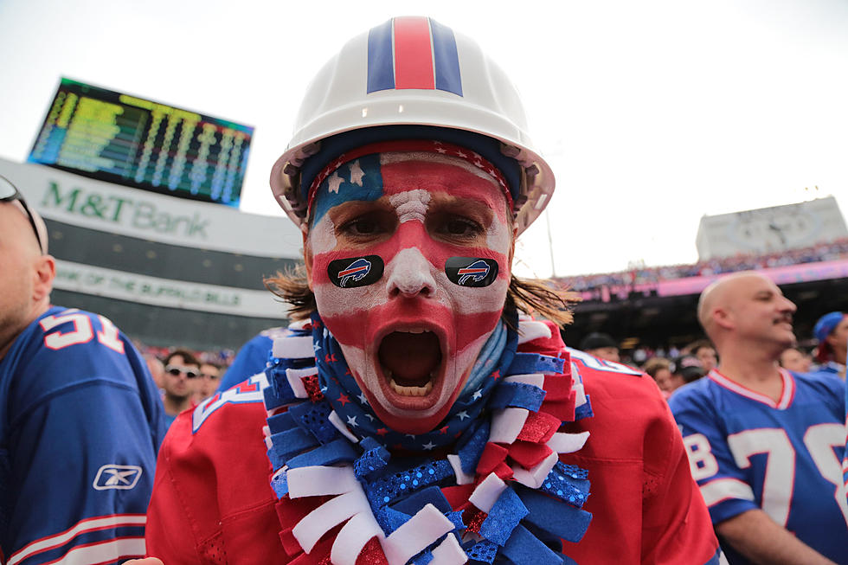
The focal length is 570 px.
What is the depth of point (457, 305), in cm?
44.6
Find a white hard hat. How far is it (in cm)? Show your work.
Position in the image: (411, 97)
Edges: (302, 105), (525, 118)
Apparent size = √((525 - 302)² + (118 - 105)²) = 223 px
Actual size ≈ 20.0 cm
Distance from the camera = focal length · actual size / apparent size = 570 · 20.0 / 223 = 51.1 cm
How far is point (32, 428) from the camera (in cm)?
54.6
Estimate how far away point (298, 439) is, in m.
0.472
